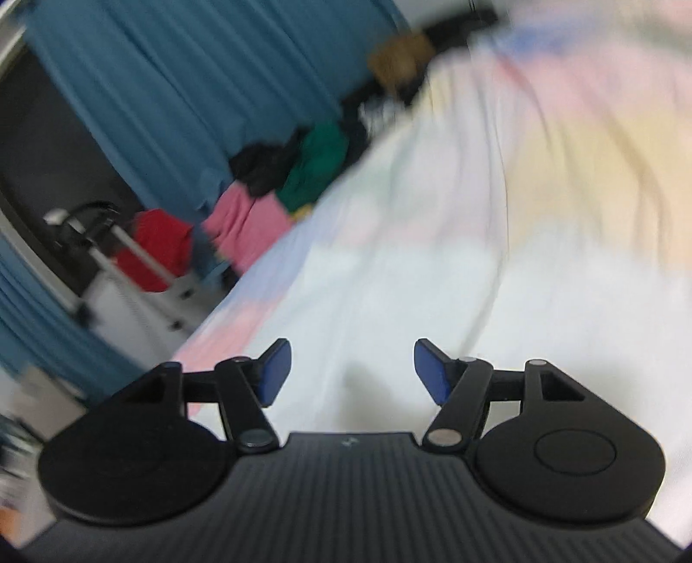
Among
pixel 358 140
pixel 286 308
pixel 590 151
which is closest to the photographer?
pixel 590 151

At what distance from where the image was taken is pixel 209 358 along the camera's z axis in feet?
1.322

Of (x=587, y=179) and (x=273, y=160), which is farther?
(x=273, y=160)

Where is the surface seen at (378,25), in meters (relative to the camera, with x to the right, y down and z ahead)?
(0.141, -1.343, 1.370)

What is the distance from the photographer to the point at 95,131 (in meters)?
1.026

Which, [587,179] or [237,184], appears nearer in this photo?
[587,179]

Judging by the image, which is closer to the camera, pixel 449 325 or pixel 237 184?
pixel 449 325

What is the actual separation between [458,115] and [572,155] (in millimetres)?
212

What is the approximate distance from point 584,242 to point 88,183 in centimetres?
194.8

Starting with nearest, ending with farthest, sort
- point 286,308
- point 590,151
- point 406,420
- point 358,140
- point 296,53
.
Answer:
1. point 406,420
2. point 590,151
3. point 286,308
4. point 358,140
5. point 296,53

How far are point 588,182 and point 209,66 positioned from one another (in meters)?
1.553

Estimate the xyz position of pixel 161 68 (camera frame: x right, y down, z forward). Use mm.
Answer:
(-880, -950, 1074)

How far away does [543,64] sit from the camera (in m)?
0.390

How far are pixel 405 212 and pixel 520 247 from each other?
0.147 m

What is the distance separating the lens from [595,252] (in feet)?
0.646

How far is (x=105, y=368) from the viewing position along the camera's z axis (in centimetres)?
142.2

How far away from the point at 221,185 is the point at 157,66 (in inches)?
27.61

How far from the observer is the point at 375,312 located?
0.281m

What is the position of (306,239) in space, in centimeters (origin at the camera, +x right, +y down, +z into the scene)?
(-6.5, -4.9, 45.6)

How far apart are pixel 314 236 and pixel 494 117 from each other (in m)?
0.303

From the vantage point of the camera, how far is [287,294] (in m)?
0.389

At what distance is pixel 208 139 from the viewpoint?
4.275ft

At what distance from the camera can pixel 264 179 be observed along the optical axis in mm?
1175
